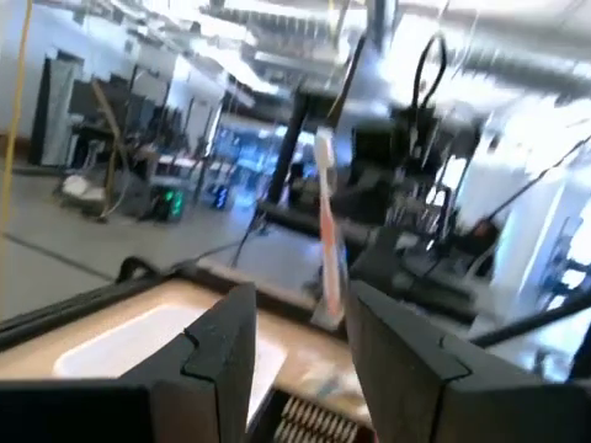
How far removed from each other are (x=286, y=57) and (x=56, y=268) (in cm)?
404.0

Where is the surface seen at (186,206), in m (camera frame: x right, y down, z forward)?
(-1.557, -0.219, 5.566)

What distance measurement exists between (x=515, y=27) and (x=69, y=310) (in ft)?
15.06

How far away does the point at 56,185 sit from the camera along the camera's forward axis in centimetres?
519.6

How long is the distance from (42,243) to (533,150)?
4.91 metres

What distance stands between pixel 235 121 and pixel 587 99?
4.03m

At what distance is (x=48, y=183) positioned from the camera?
5.17 metres

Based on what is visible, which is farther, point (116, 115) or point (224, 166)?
point (224, 166)

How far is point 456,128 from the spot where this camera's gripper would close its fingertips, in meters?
0.46

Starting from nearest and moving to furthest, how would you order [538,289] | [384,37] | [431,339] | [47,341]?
[431,339], [47,341], [384,37], [538,289]

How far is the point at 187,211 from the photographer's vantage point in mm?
5610

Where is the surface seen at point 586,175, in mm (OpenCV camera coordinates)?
(3125, -497, 4546)

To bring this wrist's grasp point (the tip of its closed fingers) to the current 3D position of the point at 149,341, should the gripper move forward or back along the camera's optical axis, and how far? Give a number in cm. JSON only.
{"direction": "forward", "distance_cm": 30.8}

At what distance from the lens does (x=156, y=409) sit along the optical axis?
0.04 meters

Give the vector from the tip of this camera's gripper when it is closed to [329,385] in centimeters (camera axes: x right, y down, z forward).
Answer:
(4.4, 20.4, 43.5)

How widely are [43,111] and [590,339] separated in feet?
21.30

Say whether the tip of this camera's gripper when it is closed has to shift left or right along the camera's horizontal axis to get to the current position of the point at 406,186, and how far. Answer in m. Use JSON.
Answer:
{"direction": "right", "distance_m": 0.116}

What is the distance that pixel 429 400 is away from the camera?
0.07 meters

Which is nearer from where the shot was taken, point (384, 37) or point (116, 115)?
point (384, 37)

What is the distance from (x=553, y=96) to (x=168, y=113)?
15.010ft

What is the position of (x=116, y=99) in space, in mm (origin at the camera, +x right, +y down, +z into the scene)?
(-2130, -1456, 4562)

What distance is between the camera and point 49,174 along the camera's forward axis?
18.370ft

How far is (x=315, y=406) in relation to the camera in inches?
16.02

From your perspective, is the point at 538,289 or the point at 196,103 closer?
the point at 538,289

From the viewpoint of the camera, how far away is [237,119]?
5563mm

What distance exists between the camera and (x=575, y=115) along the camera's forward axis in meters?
4.43

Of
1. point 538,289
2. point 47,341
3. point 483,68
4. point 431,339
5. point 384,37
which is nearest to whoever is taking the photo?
point 431,339
